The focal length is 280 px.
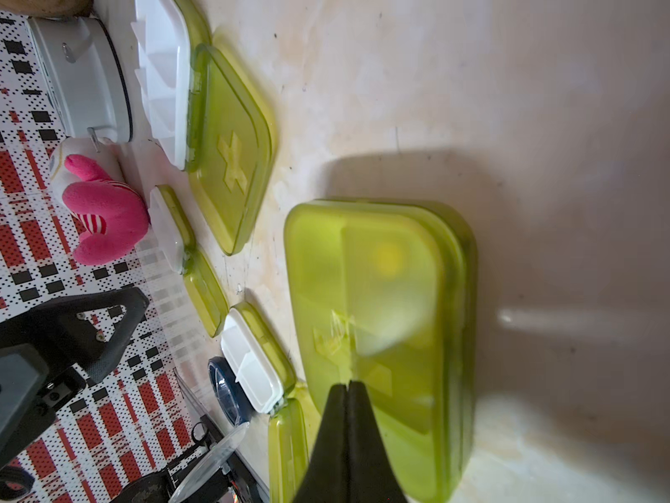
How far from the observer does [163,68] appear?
0.16 m

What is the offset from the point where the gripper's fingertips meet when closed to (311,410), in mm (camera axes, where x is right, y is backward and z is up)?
(-19, -85, -45)

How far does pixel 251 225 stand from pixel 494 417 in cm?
14.3

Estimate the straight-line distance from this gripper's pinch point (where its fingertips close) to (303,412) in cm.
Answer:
10.6

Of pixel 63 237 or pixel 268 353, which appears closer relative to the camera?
pixel 268 353

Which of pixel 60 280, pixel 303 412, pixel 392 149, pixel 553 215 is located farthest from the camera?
pixel 60 280

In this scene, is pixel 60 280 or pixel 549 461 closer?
pixel 549 461

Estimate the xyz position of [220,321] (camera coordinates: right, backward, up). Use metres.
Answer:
(-0.102, -0.257, -0.058)

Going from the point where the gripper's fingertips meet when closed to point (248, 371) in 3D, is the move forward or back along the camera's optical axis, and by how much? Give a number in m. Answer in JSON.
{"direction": "forward", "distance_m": 0.107}

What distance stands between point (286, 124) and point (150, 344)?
71.1cm

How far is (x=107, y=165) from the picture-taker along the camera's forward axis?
40.6cm

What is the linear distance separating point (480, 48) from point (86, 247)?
1.511ft

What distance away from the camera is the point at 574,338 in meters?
0.07

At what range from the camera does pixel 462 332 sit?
2.94 inches

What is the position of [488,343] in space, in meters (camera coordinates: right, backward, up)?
(0.047, -0.084, -0.026)

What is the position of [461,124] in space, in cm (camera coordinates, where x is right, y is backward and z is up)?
(3.3, -7.2, 3.1)

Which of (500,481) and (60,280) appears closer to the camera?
(500,481)

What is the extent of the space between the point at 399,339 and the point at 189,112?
17.0 cm

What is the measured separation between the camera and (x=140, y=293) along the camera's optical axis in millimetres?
208

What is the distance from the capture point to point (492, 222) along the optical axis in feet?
0.24

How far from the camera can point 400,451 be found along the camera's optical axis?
9.3 cm

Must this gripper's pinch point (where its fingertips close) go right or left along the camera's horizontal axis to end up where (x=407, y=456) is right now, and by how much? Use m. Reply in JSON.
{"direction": "right", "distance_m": 0.020}

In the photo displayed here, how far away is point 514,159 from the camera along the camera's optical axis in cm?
6.6

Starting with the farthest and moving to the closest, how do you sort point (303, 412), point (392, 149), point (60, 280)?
point (60, 280), point (303, 412), point (392, 149)

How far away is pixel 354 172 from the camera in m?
0.10

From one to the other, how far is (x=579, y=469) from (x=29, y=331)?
0.31 meters

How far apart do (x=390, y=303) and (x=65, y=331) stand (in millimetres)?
252
